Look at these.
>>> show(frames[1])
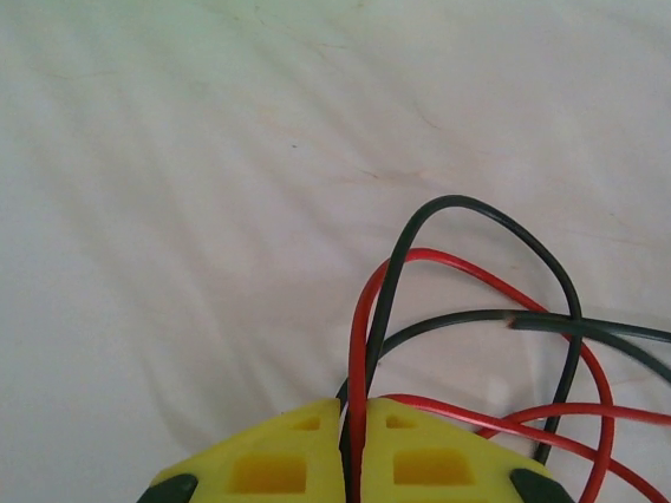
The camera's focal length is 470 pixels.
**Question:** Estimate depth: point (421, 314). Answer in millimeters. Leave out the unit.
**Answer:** 136

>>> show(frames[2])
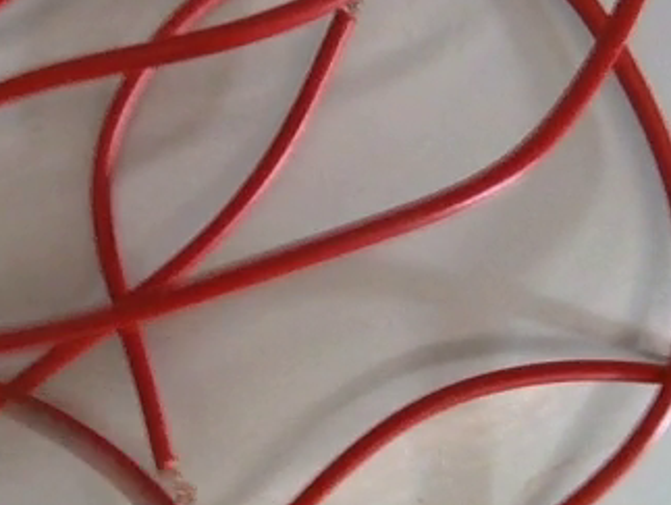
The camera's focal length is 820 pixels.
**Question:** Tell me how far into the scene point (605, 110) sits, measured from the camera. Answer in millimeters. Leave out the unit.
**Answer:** 129

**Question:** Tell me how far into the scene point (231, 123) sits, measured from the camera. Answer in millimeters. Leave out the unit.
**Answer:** 119

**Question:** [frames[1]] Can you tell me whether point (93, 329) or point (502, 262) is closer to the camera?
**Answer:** point (93, 329)

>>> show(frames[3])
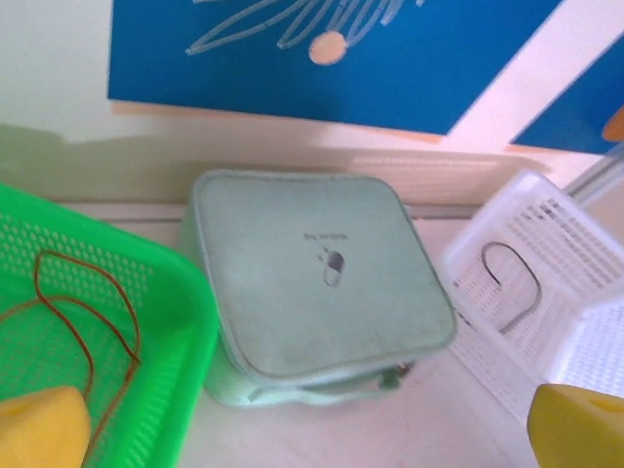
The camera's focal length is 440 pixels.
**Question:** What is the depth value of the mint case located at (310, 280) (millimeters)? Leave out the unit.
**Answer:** 420

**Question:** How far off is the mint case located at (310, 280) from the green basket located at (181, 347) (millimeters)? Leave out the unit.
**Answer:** 134

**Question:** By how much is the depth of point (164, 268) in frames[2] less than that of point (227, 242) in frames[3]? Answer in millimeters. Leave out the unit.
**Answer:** 280

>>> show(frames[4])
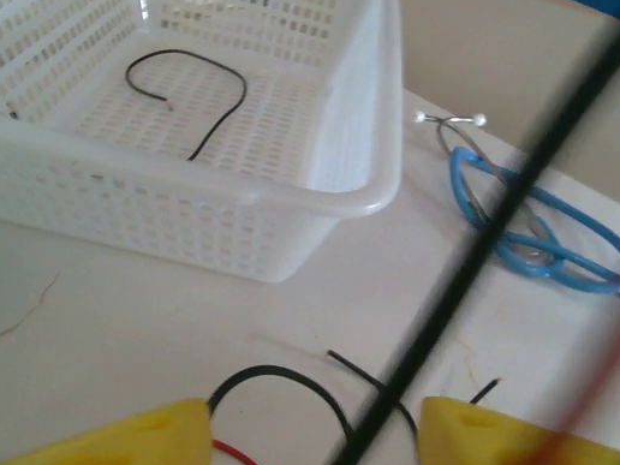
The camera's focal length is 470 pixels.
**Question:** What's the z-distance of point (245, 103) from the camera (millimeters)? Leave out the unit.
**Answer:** 422

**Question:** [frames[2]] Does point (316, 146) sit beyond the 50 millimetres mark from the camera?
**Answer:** Yep.

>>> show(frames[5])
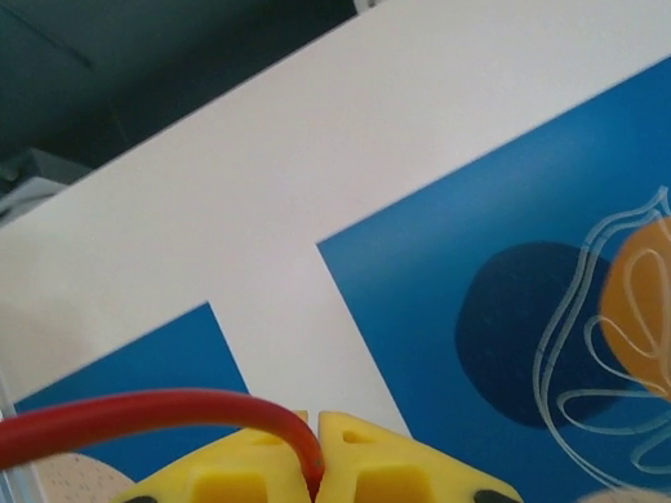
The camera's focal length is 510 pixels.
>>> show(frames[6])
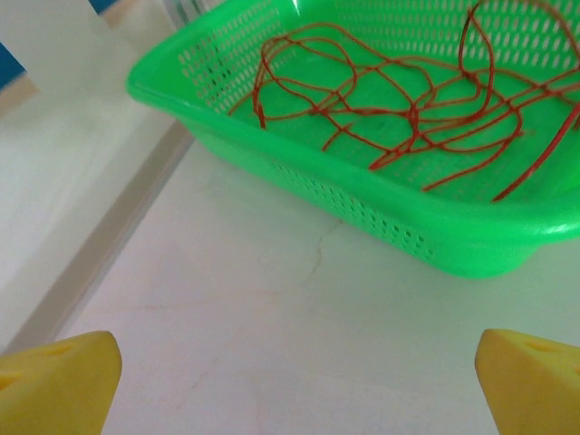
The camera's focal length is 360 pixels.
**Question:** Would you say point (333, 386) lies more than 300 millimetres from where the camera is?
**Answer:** Nope.

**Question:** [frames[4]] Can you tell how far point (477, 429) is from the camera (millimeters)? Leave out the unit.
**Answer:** 75

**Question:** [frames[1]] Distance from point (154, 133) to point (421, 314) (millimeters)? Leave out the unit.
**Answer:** 95

